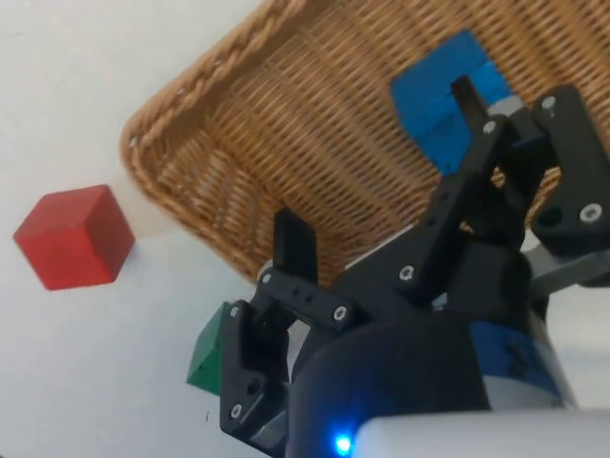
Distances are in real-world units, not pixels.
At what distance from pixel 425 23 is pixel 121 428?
46.9 centimetres

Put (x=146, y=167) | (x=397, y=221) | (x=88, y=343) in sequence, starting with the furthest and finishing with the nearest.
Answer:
(x=88, y=343) → (x=397, y=221) → (x=146, y=167)

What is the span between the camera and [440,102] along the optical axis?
27.4cm

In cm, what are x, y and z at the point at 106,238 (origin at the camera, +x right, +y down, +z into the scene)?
(-13.3, -0.1, 38.6)

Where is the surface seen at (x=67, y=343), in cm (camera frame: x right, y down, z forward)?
(-20.6, 9.0, 50.2)

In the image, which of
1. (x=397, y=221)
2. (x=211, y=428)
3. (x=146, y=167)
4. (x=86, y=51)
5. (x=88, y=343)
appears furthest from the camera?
(x=211, y=428)

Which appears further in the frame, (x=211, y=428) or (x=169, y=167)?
(x=211, y=428)

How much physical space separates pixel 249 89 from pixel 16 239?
0.578 feet

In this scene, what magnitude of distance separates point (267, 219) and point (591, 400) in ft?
1.108

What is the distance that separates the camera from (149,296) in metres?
0.463

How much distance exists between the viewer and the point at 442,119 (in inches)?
11.04

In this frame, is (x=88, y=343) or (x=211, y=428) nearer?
(x=88, y=343)

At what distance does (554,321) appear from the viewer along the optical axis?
45.3 centimetres

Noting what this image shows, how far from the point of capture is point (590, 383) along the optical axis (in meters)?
0.492

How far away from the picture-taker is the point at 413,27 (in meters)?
0.315

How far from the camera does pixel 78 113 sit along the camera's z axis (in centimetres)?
36.9

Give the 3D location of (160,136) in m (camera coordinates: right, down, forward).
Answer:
(-0.077, -0.054, 0.307)

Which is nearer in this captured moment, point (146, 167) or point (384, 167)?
point (146, 167)

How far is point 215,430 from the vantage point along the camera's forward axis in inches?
22.33

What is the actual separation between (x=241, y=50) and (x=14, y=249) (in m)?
0.270

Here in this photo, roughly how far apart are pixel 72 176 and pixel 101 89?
71 millimetres

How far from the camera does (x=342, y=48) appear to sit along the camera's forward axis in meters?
0.323
